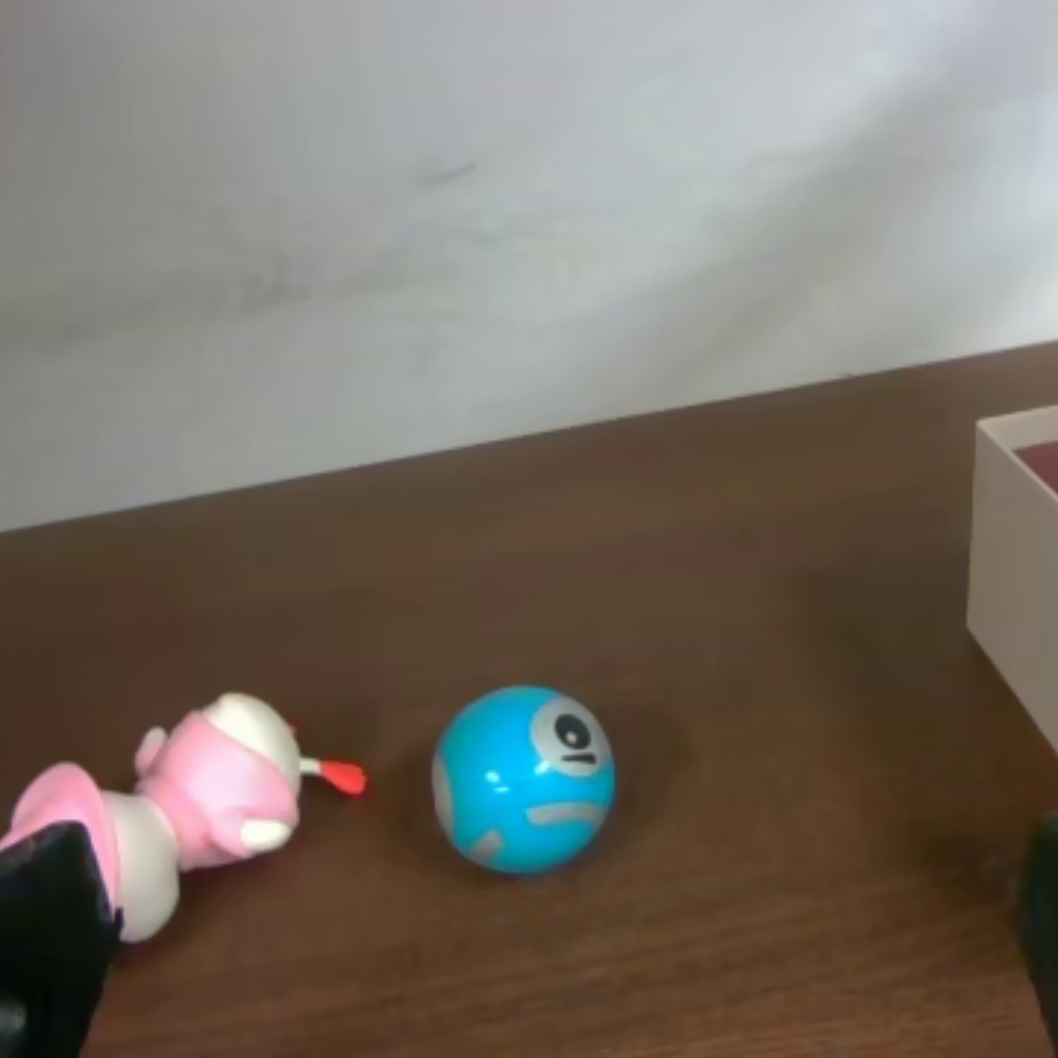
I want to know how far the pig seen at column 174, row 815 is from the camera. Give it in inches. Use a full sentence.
From the viewpoint of this photo, the pig seen at column 174, row 815 is 12.6 in away.
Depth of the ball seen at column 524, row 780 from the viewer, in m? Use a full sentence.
The ball seen at column 524, row 780 lies at roughly 0.286 m from the camera.
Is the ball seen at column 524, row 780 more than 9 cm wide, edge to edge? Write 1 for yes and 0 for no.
0
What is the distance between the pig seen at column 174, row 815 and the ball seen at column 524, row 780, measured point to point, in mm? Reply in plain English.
Straight-line distance, the pig seen at column 174, row 815 to the ball seen at column 524, row 780: 126 mm.
